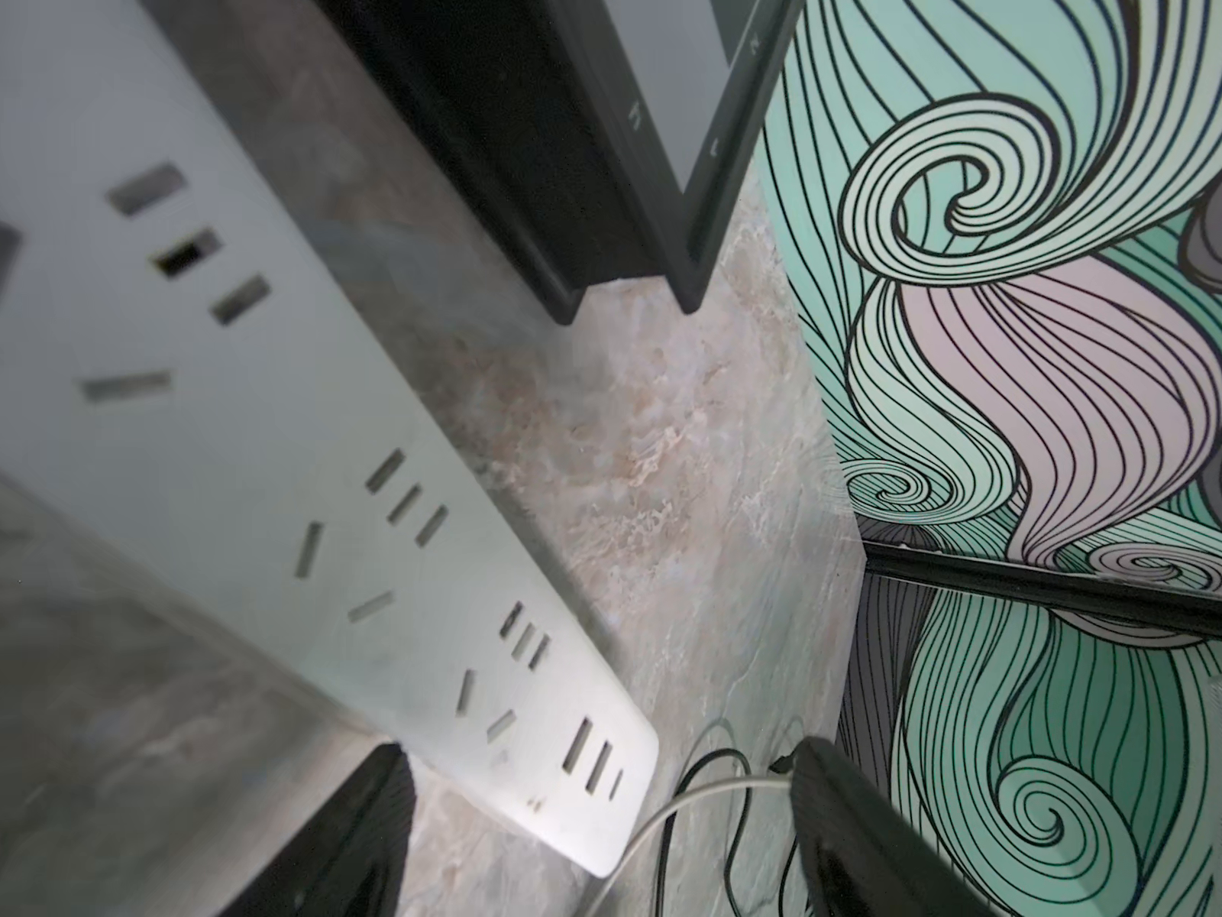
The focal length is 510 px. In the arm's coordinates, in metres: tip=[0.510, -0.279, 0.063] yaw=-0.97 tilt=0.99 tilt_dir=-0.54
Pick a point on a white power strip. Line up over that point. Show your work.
White power strip: pixel (273, 446)
Going straight down, the gripper lands at: (490, 705)
Offset right in the picture ≈ -0.039 m
Offset up in the picture ≈ 0.056 m
Picture right, in the arm's axes = (cos(yaw), sin(yaw)) = (cos(-0.97), sin(-0.97)) = (0.565, -0.825)
Picture up, in the arm's axes = (-sin(yaw), cos(yaw)) = (0.825, 0.565)
Move = offset right · picture right + offset up · picture up = -0.039 · (0.565, -0.825) + 0.056 · (0.825, 0.565) = (0.024, 0.064) m
New position = tip + move = (0.510, -0.279) + (0.024, 0.064) = (0.534, -0.215) m
Distance to move = √(0.024² + 0.064²) = 0.068 m
Lined up before moving (within 0.02 m)? 0.068 ≥ 0.02, so no
